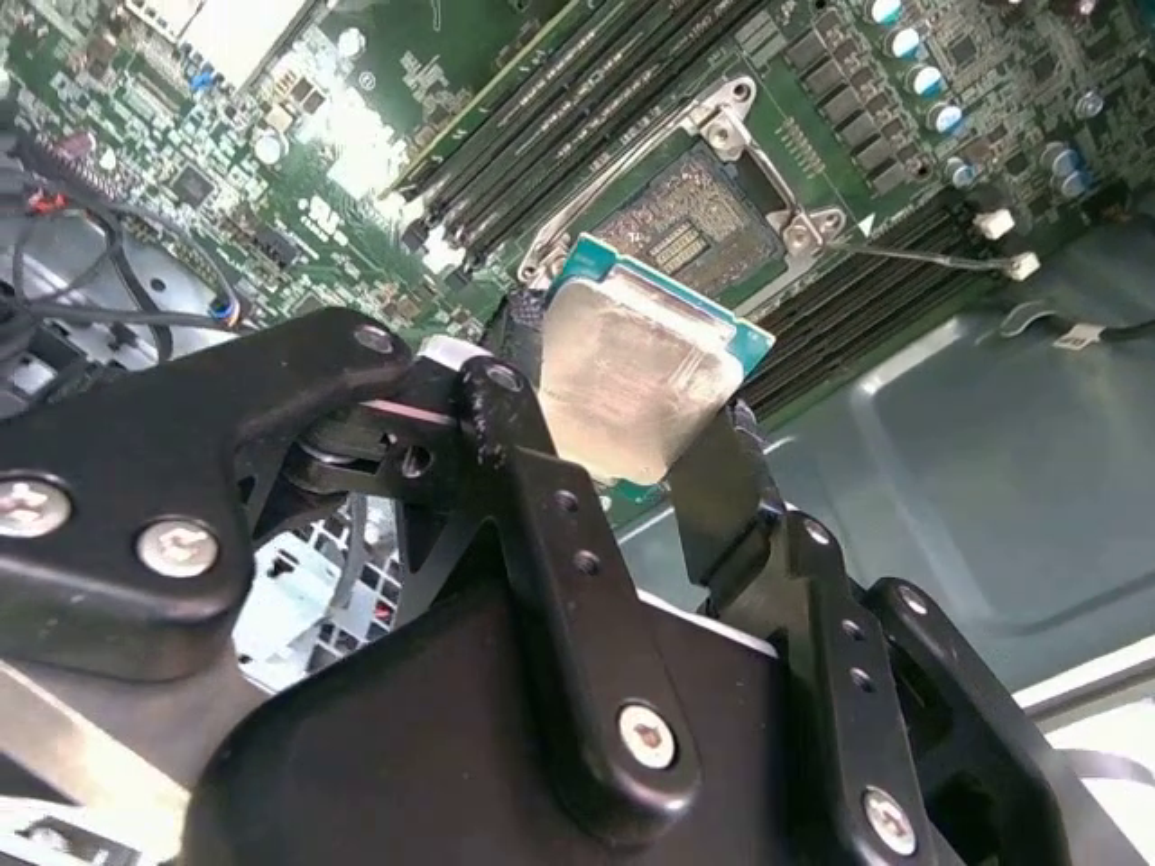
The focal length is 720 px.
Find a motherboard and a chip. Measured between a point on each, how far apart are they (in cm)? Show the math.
Motherboard: pixel (403, 161), depth: about 24.3 cm
Chip: pixel (194, 188), depth: about 25.0 cm
Difference across the image: about 7.6 cm
Depth difference = 25.0 - 24.3 = 0.7 cm
Straight-line distance = sqrt(difference across the image^2 + depth difference^2) = sqrt(7.6^2 + 0.7^2) = 7.6 cm
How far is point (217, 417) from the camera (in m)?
0.076
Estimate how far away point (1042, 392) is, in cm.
22.8
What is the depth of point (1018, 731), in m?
0.093
